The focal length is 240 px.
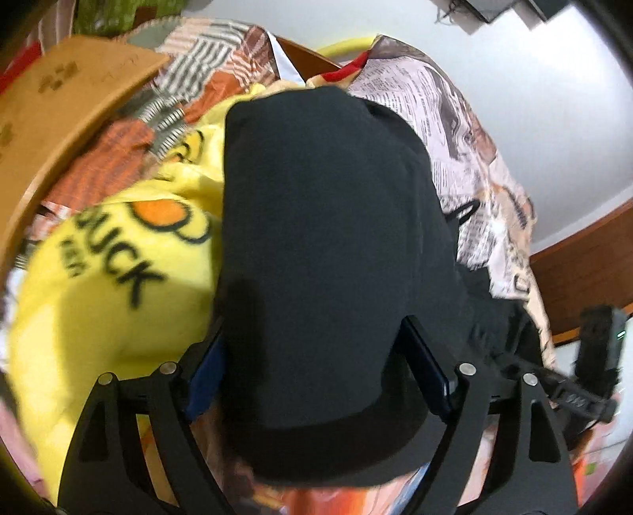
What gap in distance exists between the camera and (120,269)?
80 millimetres

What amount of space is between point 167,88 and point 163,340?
47.7 cm

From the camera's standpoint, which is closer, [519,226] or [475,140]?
[475,140]

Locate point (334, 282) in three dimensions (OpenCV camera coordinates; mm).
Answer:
(6, 10, 90)

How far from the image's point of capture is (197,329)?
0.323 ft

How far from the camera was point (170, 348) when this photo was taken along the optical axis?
86 mm

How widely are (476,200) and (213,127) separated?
35.2cm

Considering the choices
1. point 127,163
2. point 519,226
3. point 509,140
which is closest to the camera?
point 127,163

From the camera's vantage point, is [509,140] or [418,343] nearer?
[418,343]

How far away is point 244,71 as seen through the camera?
402 millimetres

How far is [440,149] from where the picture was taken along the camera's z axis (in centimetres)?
26.1

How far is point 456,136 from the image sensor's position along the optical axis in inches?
11.64

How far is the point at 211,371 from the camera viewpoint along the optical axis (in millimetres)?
74

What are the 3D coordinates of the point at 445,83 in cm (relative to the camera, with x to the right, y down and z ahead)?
(22.1, -29.4, 29.8)

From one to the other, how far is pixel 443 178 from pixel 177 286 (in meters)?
0.302

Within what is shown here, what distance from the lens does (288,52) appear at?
429 mm

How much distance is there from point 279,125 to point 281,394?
4.34 inches

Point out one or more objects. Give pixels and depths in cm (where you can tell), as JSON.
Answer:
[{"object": "black garment", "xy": [325, 198], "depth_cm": 9.5}, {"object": "yellow duck-print blanket", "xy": [99, 277]}, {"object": "cardboard box", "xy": [59, 99]}]
